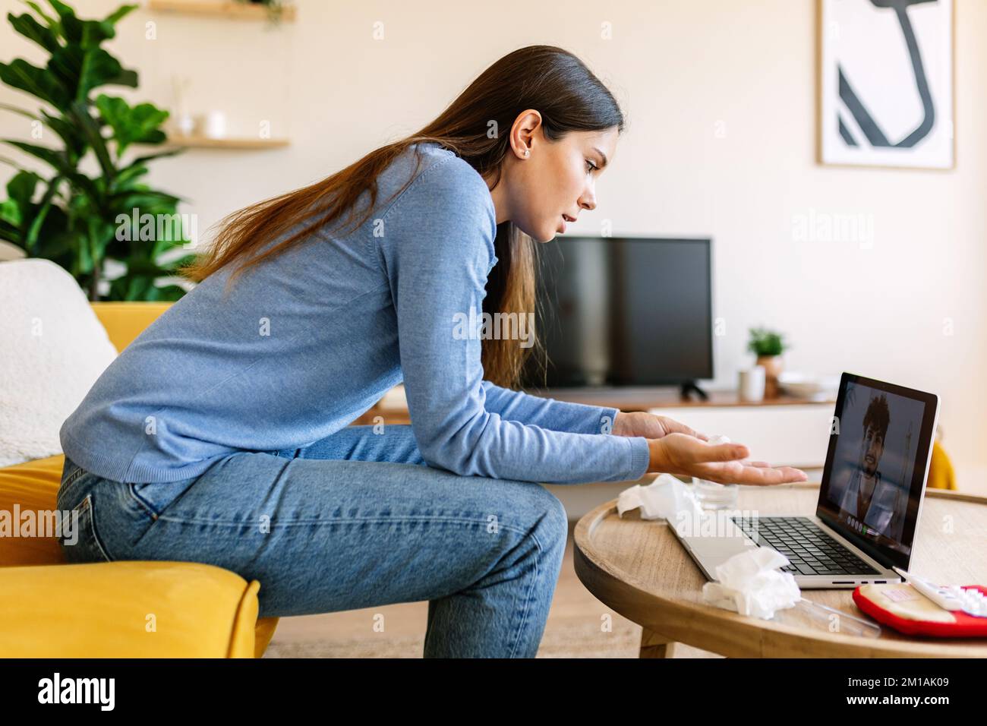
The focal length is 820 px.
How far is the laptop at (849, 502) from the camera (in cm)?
104.9
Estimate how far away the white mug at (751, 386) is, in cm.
306.4
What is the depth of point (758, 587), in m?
0.854
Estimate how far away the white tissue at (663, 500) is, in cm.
125.7
